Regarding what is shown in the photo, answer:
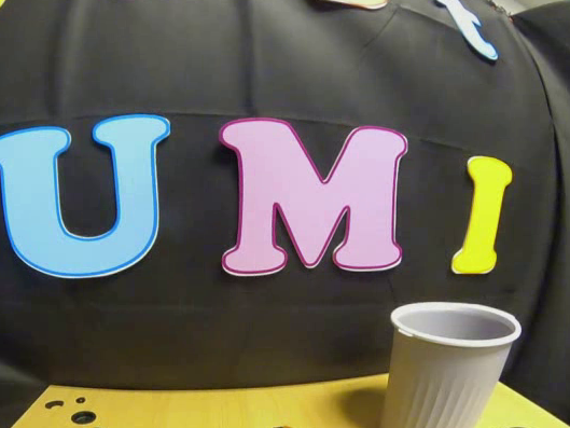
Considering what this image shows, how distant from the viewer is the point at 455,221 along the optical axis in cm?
62.9

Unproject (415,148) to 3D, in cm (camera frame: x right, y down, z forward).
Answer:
(24.5, -14.3, 59.9)

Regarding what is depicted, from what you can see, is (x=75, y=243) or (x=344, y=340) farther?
(x=344, y=340)

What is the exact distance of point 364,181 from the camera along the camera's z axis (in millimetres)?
560

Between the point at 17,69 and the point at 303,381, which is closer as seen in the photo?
the point at 17,69

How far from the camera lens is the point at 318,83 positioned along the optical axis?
0.536 m

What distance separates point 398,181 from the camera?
58.8 centimetres

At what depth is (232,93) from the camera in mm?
497

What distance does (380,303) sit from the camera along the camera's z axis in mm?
608

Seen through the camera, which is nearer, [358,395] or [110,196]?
[110,196]

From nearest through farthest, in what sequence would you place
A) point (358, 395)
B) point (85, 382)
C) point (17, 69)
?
1. point (17, 69)
2. point (85, 382)
3. point (358, 395)

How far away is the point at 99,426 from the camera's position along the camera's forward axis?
0.415 meters

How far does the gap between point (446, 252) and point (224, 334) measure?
1.506 ft

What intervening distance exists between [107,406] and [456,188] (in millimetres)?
831

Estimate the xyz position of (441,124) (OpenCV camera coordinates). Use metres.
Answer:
(0.315, -0.206, 0.609)

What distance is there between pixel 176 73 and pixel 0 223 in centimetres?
38.6

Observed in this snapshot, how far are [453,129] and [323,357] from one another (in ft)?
1.839

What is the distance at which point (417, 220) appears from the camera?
1.985 feet

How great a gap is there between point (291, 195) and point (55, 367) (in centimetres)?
54.2

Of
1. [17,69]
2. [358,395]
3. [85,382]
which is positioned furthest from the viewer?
[358,395]

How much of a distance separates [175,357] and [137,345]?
7.2cm

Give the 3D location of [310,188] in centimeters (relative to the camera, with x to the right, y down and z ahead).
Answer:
(4.1, -4.6, 53.5)

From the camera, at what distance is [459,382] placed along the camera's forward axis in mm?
365
